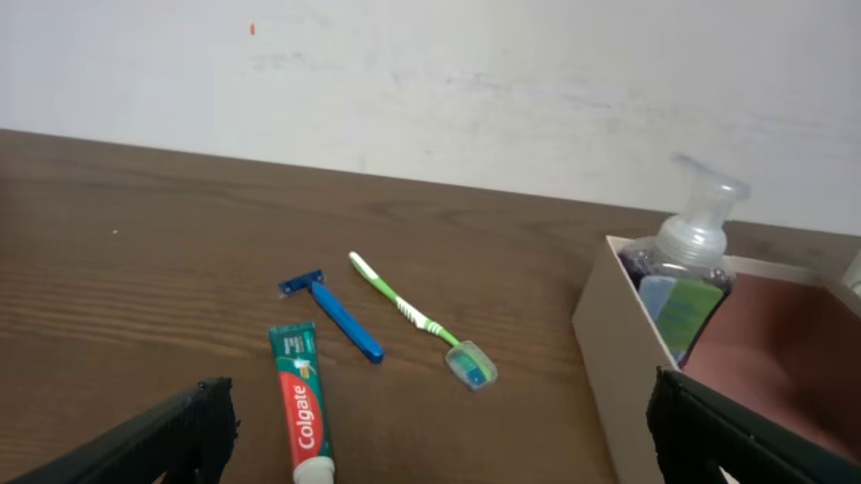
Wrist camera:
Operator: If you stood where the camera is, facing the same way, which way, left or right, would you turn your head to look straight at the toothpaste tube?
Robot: Left.
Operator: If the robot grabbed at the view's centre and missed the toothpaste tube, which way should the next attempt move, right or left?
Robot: Left.
